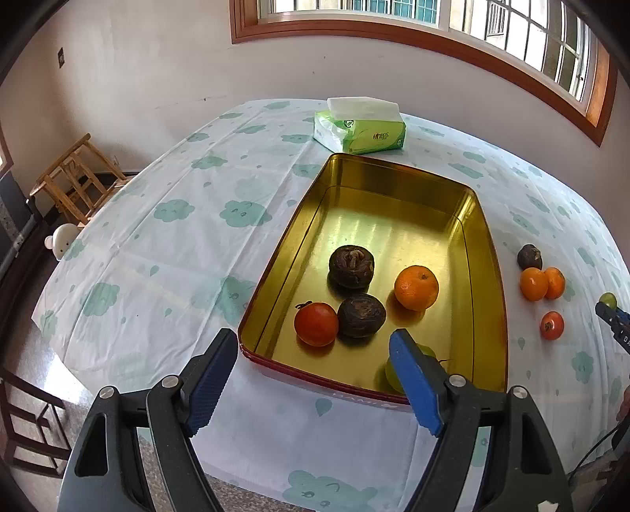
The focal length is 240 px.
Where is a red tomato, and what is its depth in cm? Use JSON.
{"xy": [316, 324], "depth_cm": 16.2}
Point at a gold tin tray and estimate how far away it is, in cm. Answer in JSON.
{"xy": [486, 276], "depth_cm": 17.6}
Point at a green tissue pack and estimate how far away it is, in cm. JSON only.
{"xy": [360, 126], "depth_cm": 31.8}
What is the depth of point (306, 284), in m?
0.210
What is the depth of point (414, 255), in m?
0.232
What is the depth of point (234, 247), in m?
0.236
